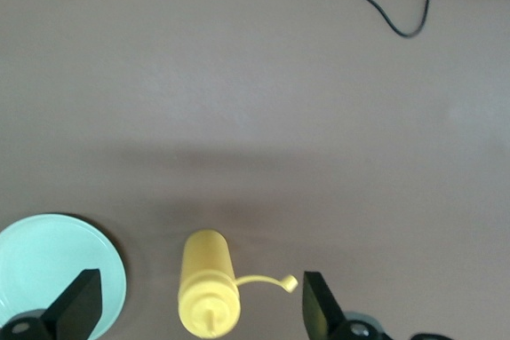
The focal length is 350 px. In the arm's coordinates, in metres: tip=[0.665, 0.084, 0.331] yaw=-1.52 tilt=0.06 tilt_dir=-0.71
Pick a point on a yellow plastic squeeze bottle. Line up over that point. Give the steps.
Yellow plastic squeeze bottle: at (209, 295)
Going straight down, the gripper lands at: (208, 179)
Offset right in the picture: about -0.001 m
Offset up in the picture: about -0.090 m
Picture right, in the arm's axes = (cos(yaw), sin(yaw)) = (cos(-1.52), sin(-1.52)) = (0.051, -0.999)
Picture up, in the arm's axes = (-sin(yaw), cos(yaw)) = (0.999, 0.051)
Move = offset right * picture right + offset up * picture up = -0.001 * (0.051, -0.999) + (-0.090) * (0.999, 0.051) = (-0.090, -0.004) m
New position = tip + move = (0.665, 0.084) + (-0.090, -0.004) = (0.575, 0.080) m
Length of the move = sqrt((-0.090)^2 + (-0.004)^2) = 0.090 m
Lined up before the move (within 0.02 m)? 0.090 >= 0.02, so no
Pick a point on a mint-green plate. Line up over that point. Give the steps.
Mint-green plate: at (39, 255)
Going straight down, the gripper lands at: (208, 179)
Offset right in the picture: about -0.244 m
Offset up in the picture: about -0.103 m
Picture right, in the arm's axes = (cos(yaw), sin(yaw)) = (cos(-1.52), sin(-1.52)) = (0.051, -0.999)
Picture up, in the arm's axes = (-sin(yaw), cos(yaw)) = (0.999, 0.051)
Move = offset right * picture right + offset up * picture up = -0.244 * (0.051, -0.999) + (-0.103) * (0.999, 0.051) = (-0.115, 0.239) m
New position = tip + move = (0.665, 0.084) + (-0.115, 0.239) = (0.550, 0.323) m
Length of the move = sqrt((-0.115)^2 + 0.239^2) = 0.265 m
Lined up before the move (within 0.02 m)? 0.265 >= 0.02, so no
